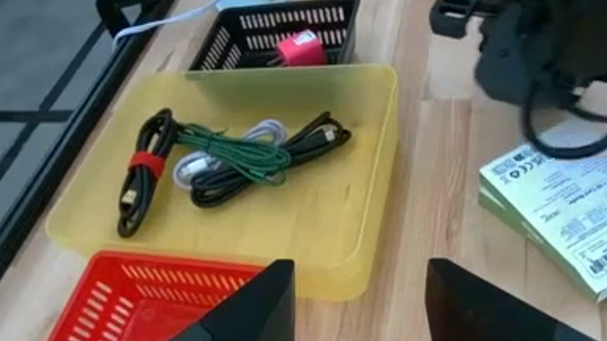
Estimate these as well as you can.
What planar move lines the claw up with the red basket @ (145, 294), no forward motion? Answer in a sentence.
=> For the TCP to aim directly at the red basket @ (145, 294), the required in-plane correction is 0.147 m left and 0.155 m down.
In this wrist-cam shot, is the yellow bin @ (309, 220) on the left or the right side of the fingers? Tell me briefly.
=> The yellow bin @ (309, 220) is positioned to the gripper's left.
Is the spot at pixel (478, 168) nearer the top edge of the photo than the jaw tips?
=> Yes.
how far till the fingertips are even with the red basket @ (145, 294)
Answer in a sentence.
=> The axial distance from the jaws to the red basket @ (145, 294) is 0.251 m.
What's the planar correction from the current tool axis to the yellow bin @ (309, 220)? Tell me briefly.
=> The gripper should go 0.019 m left and 0.107 m down.
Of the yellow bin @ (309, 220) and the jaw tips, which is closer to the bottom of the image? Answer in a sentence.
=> The jaw tips are closer to the bottom edge than the yellow bin @ (309, 220).
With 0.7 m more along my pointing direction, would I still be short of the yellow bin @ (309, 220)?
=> No
